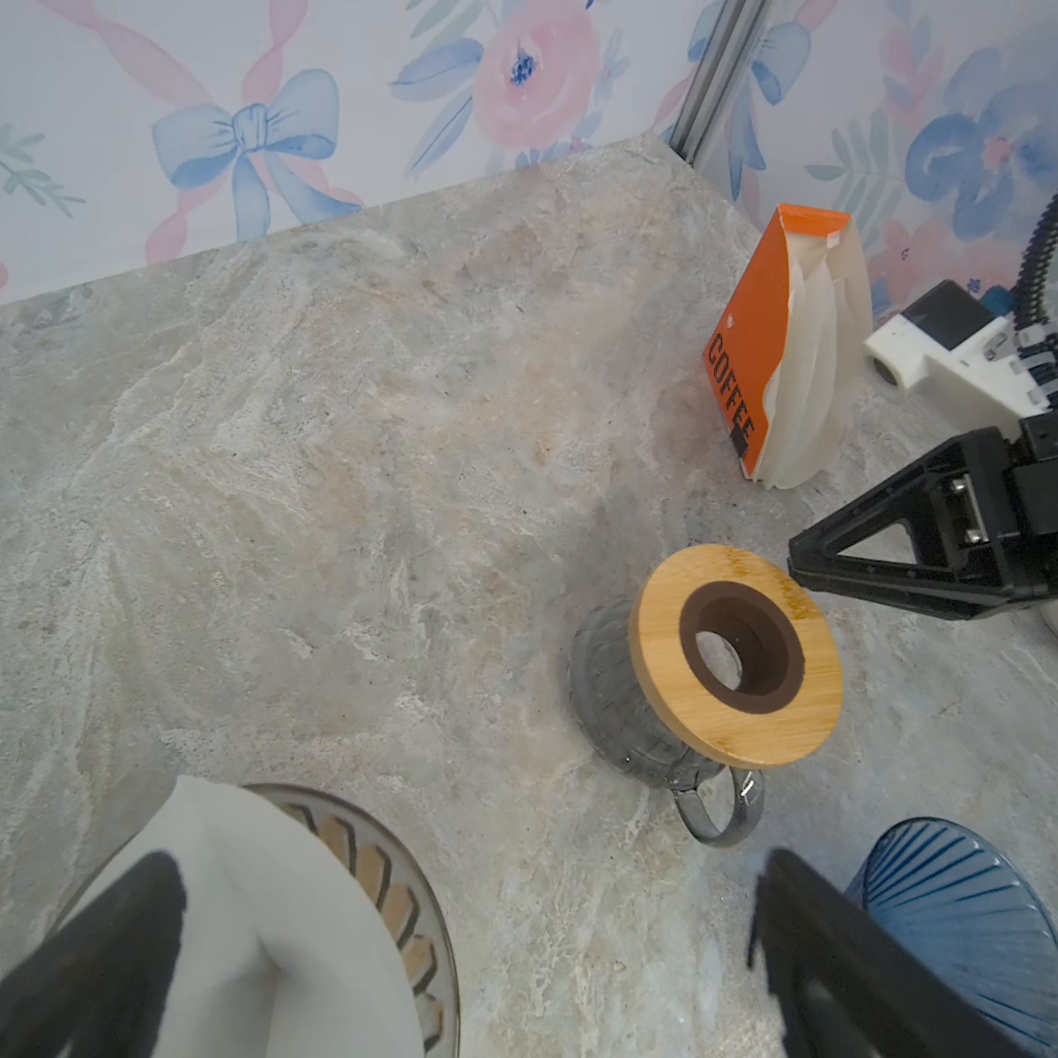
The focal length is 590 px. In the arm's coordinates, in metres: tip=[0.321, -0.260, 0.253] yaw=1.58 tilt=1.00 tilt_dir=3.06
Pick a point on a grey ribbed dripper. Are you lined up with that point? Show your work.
Grey ribbed dripper: pixel (935, 909)
Where the gripper would land, going straight down: (423, 898)
Gap right in the image ≈ 0.263 m
Gap up in the image ≈ -0.005 m
Image right, in the arm's axes = (cos(yaw), sin(yaw)) = (cos(1.58), sin(1.58)) = (-0.009, 1.000)
Image up, in the arm's axes = (-sin(yaw), cos(yaw)) = (-1.000, -0.009)
Move = gap right · image right + gap up · image up = 0.263 · (-0.009, 1.000) + (-0.005) · (-1.000, -0.009) = (0.003, 0.263) m
New position = tip + move = (0.321, -0.260) + (0.003, 0.263) = (0.324, 0.003) m
Length of the move = √(0.003² + 0.263²) = 0.263 m
Lined up (within 0.02 m)? 0.263 ≥ 0.02, so no
